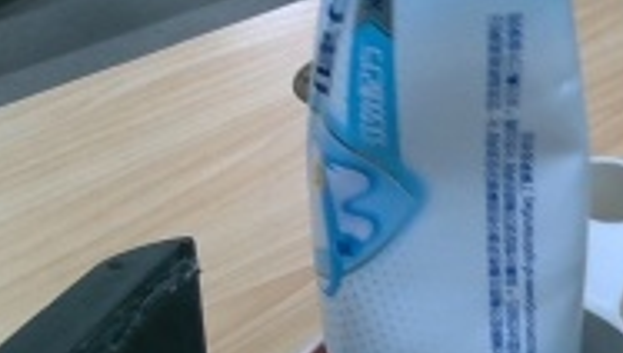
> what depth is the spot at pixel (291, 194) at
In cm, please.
Approximately 30.8 cm.
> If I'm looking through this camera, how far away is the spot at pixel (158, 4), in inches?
67.9 in.
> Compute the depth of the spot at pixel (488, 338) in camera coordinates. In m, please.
About 0.105 m.
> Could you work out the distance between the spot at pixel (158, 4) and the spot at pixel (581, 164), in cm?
I get 170.9 cm.
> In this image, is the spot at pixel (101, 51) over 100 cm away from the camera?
Yes
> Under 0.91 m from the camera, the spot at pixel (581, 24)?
Yes
